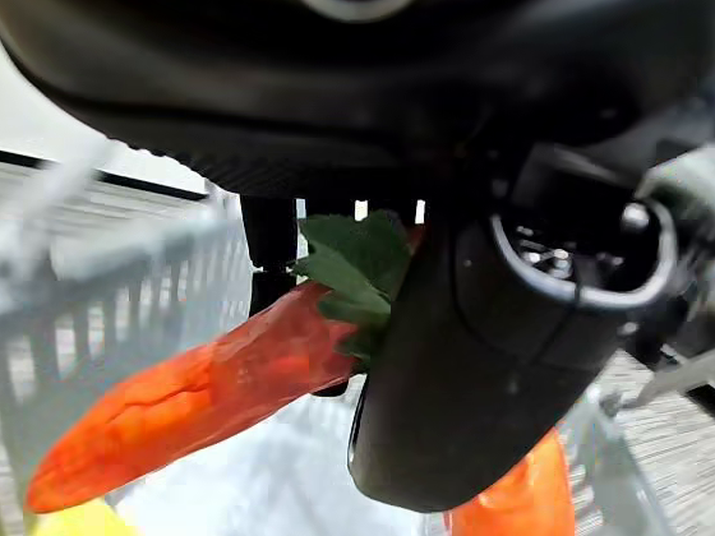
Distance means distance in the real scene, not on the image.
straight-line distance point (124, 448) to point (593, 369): 11 cm
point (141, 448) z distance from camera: 10 cm
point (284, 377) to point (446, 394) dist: 4 cm
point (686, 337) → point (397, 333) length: 16 cm
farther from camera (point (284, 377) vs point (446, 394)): Point (284, 377)
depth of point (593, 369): 6 cm
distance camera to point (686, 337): 16 cm
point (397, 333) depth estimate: 7 cm
